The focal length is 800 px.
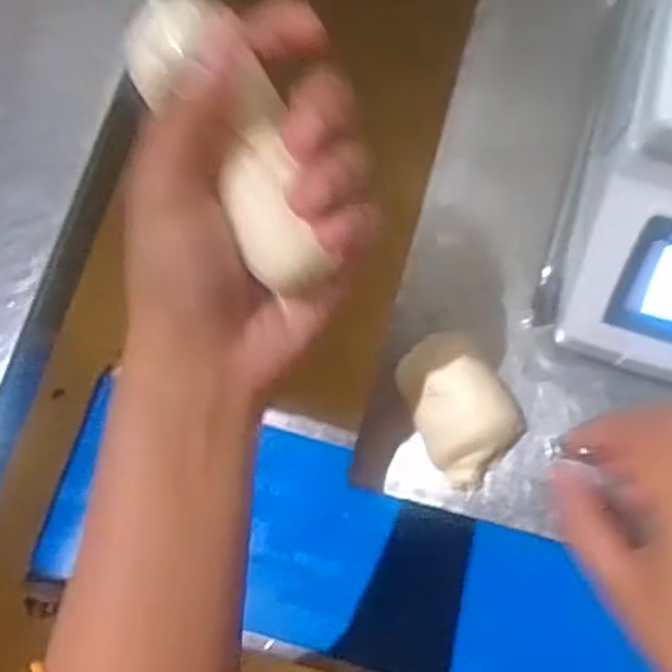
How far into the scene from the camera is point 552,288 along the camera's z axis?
0.412 m

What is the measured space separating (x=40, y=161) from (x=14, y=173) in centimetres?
1.9

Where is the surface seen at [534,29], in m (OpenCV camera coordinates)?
(0.108, -0.163, 0.448)

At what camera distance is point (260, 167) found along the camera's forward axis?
0.263 meters

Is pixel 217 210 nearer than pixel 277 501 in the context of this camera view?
Yes

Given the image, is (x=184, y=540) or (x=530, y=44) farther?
(x=530, y=44)

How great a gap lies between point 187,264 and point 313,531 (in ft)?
1.215

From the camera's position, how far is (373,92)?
93.5 centimetres

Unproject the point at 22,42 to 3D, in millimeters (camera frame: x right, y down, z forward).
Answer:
(-208, -194, 599)

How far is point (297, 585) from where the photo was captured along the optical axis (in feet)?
1.879

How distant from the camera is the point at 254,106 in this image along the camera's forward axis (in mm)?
261

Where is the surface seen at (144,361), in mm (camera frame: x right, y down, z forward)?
(-57, 9, 252)

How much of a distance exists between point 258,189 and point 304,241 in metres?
0.022

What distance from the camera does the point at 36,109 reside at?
60.1cm

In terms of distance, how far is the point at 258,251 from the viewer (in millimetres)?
266

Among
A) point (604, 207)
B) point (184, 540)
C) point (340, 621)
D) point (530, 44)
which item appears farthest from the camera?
point (340, 621)

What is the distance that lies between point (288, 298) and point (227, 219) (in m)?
0.033

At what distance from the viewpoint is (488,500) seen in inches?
16.41

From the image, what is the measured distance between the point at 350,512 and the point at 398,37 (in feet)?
1.863

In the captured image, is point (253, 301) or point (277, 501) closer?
point (253, 301)

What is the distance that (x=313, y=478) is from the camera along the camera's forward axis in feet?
1.936

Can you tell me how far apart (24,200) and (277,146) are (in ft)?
1.251

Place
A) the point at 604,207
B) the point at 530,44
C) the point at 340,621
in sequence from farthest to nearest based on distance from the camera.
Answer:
1. the point at 340,621
2. the point at 530,44
3. the point at 604,207
